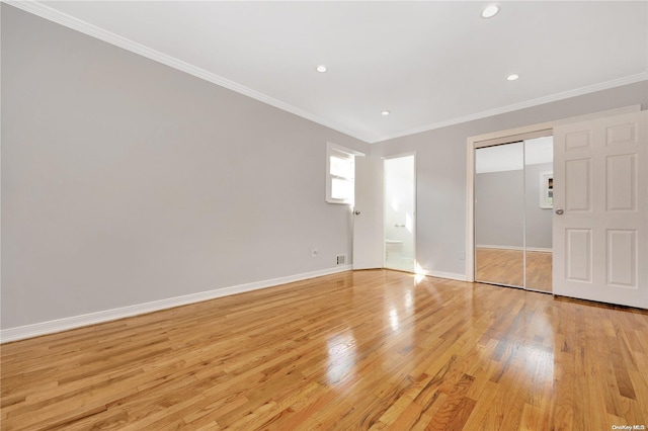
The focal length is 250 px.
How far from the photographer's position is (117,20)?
2150 mm

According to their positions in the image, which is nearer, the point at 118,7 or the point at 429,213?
the point at 118,7

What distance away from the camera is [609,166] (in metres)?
2.89

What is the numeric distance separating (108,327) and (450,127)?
5.12 metres

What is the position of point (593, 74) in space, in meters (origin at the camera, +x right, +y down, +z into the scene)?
(3.08, -1.61, 2.82)

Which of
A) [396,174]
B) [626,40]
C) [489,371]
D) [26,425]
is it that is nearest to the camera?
[26,425]

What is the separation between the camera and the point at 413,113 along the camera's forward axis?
3949 mm

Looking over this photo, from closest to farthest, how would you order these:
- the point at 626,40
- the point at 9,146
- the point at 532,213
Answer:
the point at 9,146, the point at 626,40, the point at 532,213

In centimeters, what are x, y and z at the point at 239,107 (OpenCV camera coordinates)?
(-110, -140, 321)

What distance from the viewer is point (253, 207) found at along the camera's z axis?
3.32m

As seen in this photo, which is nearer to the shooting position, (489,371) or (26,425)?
(26,425)

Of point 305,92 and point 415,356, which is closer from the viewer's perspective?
point 415,356

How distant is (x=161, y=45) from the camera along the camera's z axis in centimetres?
245

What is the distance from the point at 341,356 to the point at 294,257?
87.9 inches

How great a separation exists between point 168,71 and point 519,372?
3.98 meters

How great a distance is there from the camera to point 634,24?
2.11m

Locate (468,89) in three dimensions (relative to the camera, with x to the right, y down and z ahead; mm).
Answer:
(1866, -1631, 3199)

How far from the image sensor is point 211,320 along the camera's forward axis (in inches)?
91.1

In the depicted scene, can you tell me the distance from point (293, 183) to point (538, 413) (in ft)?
11.0

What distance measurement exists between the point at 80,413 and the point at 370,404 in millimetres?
1405

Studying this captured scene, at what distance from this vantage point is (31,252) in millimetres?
1969

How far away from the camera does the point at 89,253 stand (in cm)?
219

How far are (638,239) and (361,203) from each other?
345 centimetres
